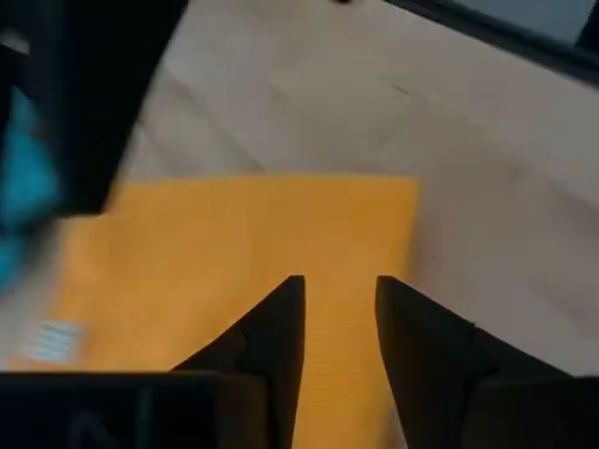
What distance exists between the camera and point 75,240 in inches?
9.19

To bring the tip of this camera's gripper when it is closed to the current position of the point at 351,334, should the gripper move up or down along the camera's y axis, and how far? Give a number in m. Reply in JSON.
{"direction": "down", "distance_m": 0.026}

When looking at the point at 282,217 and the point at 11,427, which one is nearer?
the point at 11,427

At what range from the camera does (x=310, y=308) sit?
17.9cm

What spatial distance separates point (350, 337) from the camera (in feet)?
0.55

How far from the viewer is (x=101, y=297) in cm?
21.6

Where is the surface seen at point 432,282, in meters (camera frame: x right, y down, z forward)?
(0.056, 0.025, 0.170)

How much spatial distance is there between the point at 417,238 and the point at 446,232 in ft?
0.04

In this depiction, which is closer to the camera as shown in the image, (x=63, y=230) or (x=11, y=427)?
(x=11, y=427)

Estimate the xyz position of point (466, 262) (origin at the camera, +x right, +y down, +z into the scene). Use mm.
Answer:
(71, 16, 169)

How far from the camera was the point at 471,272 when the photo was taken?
16.6cm

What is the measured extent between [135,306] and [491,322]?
0.553 feet

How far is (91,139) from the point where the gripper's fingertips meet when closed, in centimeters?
7.3

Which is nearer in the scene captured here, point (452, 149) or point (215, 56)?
point (452, 149)

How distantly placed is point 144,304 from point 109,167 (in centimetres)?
13.6

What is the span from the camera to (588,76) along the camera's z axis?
0.20m

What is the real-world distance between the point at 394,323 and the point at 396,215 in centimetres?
9.6

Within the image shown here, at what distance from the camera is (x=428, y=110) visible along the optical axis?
22.0cm

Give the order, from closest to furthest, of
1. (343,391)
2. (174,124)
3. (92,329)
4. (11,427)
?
(11,427) < (343,391) < (92,329) < (174,124)

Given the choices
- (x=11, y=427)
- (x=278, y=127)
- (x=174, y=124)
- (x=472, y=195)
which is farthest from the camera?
(x=174, y=124)

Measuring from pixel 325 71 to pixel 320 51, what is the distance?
0.077ft

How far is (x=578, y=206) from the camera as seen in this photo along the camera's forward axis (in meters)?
0.16

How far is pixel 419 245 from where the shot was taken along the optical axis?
0.18 metres

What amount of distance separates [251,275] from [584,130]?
0.17 meters

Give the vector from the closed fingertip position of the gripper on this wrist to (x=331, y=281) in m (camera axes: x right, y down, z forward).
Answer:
(0.001, 0.005, 0.073)

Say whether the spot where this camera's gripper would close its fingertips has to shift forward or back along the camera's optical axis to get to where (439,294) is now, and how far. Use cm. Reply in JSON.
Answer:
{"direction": "forward", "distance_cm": 5.7}

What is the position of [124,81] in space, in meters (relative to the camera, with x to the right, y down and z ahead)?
(-0.039, -0.032, 0.090)
